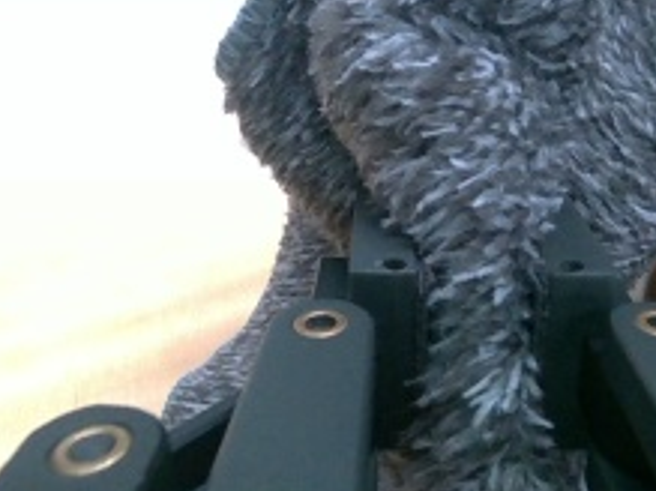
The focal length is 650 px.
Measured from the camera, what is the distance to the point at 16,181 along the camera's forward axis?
262 millimetres

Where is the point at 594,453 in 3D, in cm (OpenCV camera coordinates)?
(3.3, 2.6, 7.6)

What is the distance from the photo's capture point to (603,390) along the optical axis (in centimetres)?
7.5

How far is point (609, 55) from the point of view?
0.111 meters

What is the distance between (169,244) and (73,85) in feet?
0.347

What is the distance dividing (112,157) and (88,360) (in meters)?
0.093

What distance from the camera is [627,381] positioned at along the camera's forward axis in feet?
0.222

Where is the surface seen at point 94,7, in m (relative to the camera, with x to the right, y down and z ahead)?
(-0.116, -0.120, 0.341)

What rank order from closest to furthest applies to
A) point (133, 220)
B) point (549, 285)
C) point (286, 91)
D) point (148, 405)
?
1. point (549, 285)
2. point (286, 91)
3. point (148, 405)
4. point (133, 220)

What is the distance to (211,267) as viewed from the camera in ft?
0.777

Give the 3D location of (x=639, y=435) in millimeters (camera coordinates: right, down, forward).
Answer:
(32, 20, 64)

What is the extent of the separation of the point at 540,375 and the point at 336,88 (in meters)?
0.050

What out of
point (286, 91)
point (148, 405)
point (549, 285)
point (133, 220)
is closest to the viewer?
point (549, 285)

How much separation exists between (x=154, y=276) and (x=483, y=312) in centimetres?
17.0

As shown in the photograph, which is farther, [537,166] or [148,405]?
[148,405]

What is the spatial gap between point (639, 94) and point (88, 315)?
181mm

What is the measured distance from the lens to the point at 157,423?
0.067m

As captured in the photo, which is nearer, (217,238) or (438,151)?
(438,151)

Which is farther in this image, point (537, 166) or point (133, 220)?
point (133, 220)

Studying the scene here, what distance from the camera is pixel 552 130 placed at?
0.093m

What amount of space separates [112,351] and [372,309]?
0.152 metres

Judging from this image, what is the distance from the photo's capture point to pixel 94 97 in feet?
0.968

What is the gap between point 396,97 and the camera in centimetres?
9.1
